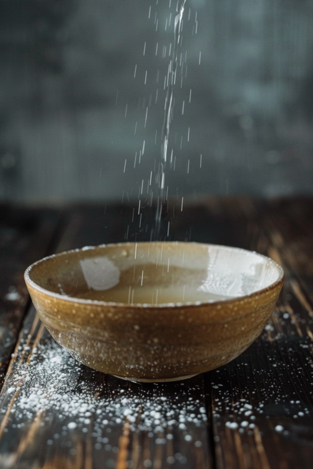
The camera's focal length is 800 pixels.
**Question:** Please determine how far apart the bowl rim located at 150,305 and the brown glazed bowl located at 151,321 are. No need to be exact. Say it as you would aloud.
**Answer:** One centimetre

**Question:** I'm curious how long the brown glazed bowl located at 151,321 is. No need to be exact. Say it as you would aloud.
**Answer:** Fifteen centimetres

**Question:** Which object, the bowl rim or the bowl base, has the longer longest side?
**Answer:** The bowl rim

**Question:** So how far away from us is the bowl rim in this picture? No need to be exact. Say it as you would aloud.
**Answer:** Forty-seven centimetres

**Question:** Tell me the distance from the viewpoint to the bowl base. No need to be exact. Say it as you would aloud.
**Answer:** Fifty-one centimetres

